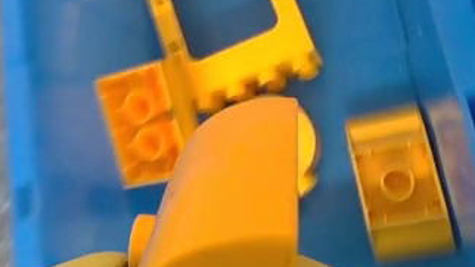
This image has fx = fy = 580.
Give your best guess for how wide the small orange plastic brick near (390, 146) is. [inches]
1.2in

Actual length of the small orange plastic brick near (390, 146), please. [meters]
0.059m

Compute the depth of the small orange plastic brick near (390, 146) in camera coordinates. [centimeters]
24.0cm

